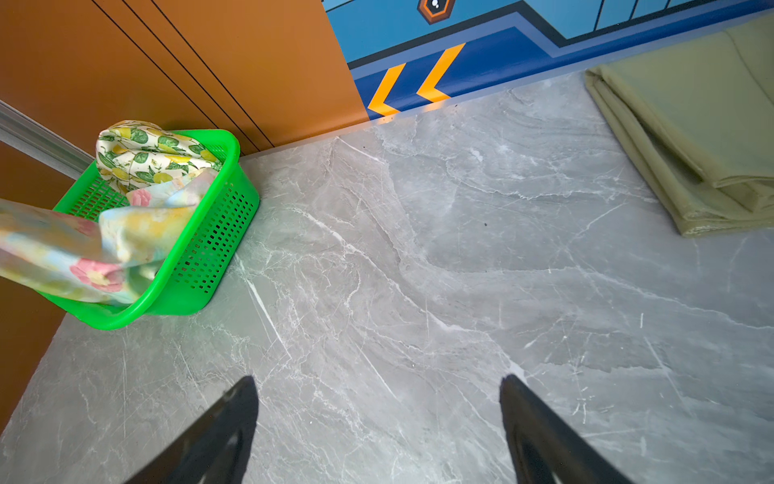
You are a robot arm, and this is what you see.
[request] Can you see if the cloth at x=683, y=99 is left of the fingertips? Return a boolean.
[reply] false
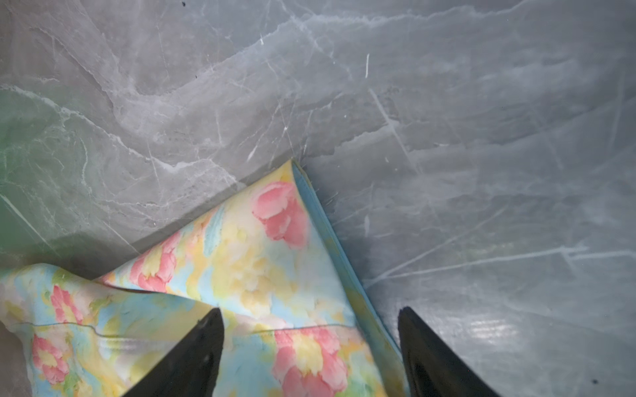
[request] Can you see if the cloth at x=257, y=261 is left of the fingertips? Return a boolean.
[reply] true
